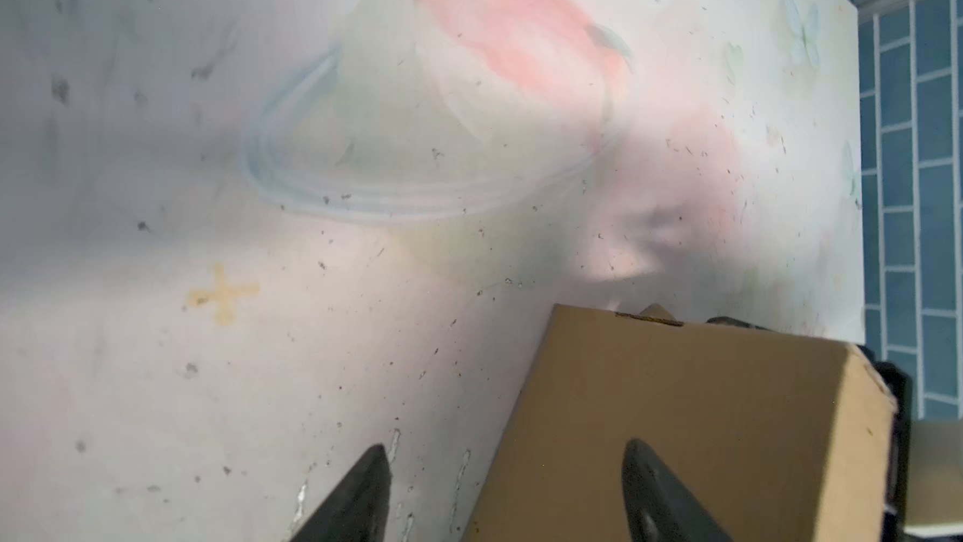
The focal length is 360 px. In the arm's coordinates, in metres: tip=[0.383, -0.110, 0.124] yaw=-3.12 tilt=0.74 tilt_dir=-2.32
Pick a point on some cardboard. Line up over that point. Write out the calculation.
Cardboard: at (761, 412)
Where the gripper would land: (383, 361)
Offset right in the picture: about 0.092 m
Offset up in the picture: about -0.001 m
Picture right, in the arm's axes = (cos(yaw), sin(yaw)) = (cos(-3.12), sin(-3.12)) = (-1.000, -0.022)
Picture up, in the arm's axes = (-sin(yaw), cos(yaw)) = (0.022, -1.000)
Move = offset right * picture right + offset up * picture up = 0.092 * (-1.000, -0.022) + (-0.001) * (0.022, -1.000) = (-0.092, -0.001) m
Target = tip + move = (0.383, -0.110) + (-0.092, -0.001) = (0.291, -0.111) m
Length of the move = sqrt((-0.092)^2 + (-0.001)^2) = 0.092 m
Lined up before the move (within 0.02 m)? 0.092 >= 0.02, so no
